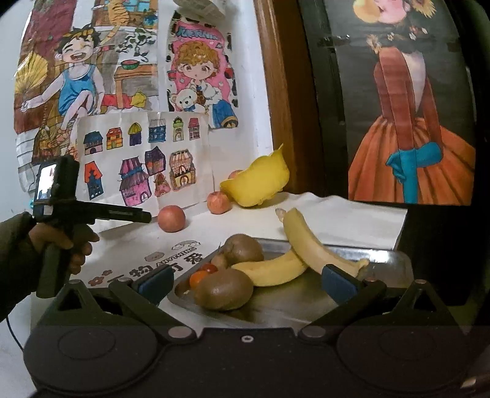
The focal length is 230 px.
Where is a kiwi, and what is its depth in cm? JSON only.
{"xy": [240, 248], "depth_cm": 31.1}
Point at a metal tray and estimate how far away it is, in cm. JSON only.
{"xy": [293, 304], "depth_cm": 24.7}
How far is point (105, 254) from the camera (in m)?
0.42
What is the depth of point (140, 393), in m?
0.03
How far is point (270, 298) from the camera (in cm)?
26.6
